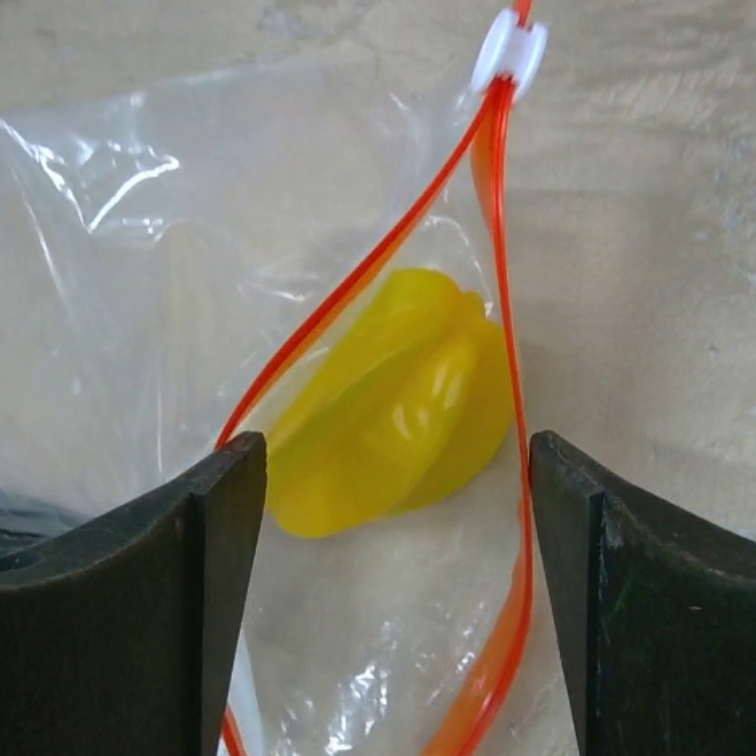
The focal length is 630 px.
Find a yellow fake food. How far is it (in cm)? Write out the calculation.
Location: (402, 414)
Endpoints: (306, 536), (484, 312)
Span in the image = sqrt((484 - 306)**2 + (536 - 312)**2) = 286 px
Real span ~ 8.1 cm
Distance from the camera = focal length * real span / span in the image = 630 * 8.1 / 286 = 17.8 cm
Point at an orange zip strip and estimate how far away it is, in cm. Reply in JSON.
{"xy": [493, 674], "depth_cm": 18.8}
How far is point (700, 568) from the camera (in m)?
0.07
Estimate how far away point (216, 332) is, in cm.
24.4
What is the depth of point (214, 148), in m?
0.25
